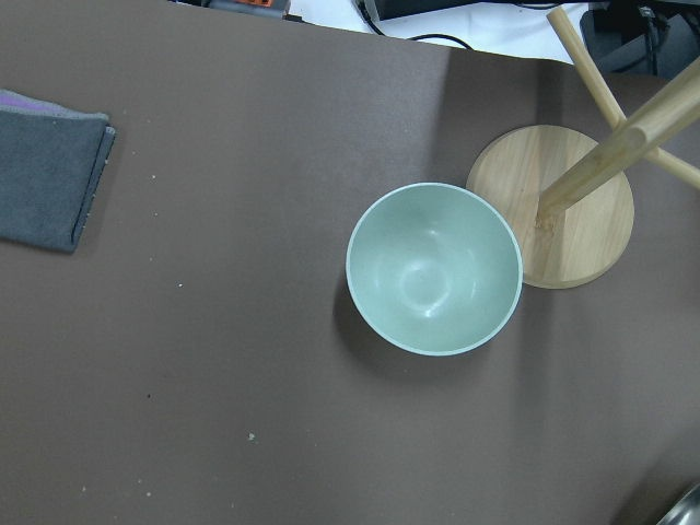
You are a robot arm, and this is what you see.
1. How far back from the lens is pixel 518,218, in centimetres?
The depth is 44.2 centimetres.
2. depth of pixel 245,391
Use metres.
I'd say 0.412 metres.
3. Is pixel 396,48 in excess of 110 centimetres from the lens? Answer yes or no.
no
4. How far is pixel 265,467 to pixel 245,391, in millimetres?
They're about 61 millimetres apart.
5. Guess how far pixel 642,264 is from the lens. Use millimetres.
The depth is 448 millimetres.
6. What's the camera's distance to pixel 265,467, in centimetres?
About 40.0 centimetres from the camera.
